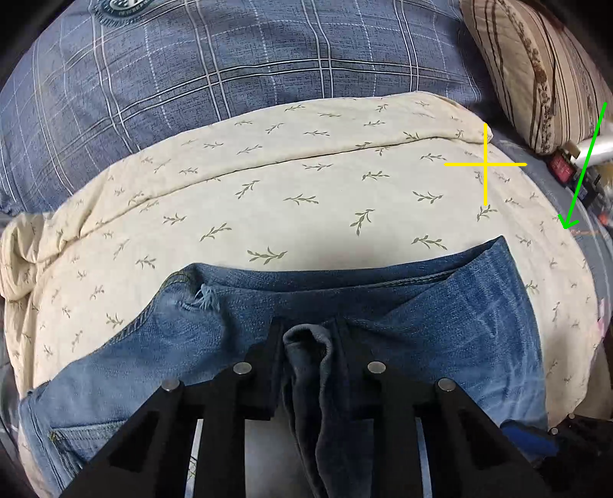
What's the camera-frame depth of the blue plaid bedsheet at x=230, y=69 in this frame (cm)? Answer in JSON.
{"value_cm": 21.8}
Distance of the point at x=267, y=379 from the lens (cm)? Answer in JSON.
{"value_cm": 7.2}
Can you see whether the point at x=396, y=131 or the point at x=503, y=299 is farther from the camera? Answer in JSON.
{"value": "point at x=396, y=131"}
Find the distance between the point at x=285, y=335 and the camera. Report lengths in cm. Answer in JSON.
{"value_cm": 9.6}
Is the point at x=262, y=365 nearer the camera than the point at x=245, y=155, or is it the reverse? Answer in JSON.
{"value": "point at x=262, y=365"}
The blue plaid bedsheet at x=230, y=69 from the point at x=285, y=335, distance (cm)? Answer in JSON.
{"value_cm": 32.2}
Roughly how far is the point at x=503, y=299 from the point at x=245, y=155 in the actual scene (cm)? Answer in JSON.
{"value_cm": 24.9}
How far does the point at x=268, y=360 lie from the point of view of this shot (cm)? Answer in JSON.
{"value_cm": 8.0}
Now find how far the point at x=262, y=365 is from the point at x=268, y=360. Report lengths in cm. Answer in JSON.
{"value_cm": 0.3}
